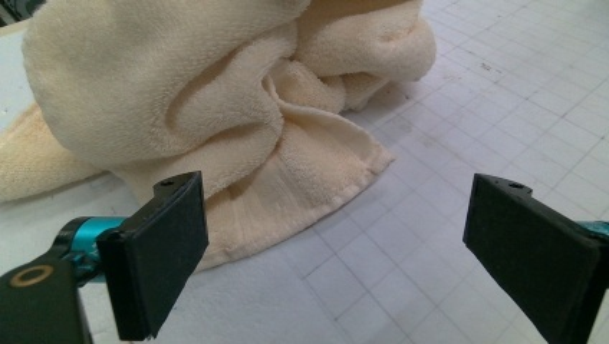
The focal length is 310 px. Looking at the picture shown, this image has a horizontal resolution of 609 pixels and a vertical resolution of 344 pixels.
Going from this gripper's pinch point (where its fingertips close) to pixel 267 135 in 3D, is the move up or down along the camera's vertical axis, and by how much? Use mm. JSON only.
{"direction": "up", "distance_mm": 26}

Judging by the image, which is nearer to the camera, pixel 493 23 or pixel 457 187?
pixel 457 187

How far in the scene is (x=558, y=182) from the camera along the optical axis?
7.02 inches

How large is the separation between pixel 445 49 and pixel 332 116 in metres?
0.16

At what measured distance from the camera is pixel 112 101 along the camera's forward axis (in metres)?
0.14

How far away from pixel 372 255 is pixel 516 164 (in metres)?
0.11

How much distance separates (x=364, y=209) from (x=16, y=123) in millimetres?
221

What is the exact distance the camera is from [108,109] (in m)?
0.14

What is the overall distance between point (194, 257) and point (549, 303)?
0.285 ft

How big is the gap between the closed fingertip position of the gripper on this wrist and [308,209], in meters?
0.06

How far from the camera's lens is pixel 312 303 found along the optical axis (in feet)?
0.47

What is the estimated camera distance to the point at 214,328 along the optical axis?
0.14 meters

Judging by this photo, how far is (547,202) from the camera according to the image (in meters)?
0.17

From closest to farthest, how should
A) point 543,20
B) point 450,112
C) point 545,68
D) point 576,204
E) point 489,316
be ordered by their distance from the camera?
point 489,316 < point 576,204 < point 450,112 < point 545,68 < point 543,20

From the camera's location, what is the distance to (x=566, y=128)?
20.3 cm

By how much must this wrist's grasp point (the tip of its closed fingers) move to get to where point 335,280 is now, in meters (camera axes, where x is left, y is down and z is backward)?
(-0.005, 0.045, -0.037)

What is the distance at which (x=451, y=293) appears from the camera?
5.68 inches

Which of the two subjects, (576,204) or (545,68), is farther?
(545,68)

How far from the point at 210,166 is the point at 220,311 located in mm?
70

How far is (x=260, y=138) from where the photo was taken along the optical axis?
16.1 centimetres

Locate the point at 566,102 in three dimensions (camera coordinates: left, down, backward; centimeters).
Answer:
(-18.4, -4.9, -21.8)

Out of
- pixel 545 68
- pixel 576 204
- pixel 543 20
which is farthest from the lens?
pixel 543 20

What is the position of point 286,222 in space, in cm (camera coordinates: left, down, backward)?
(1.0, 2.8, -17.0)

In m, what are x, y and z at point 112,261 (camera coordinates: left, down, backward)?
(0.038, 0.018, -0.062)

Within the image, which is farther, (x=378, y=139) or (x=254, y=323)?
(x=378, y=139)

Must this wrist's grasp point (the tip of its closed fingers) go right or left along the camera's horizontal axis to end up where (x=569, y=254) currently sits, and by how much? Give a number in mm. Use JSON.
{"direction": "right", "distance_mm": 44}

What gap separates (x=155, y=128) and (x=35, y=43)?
0.07 m
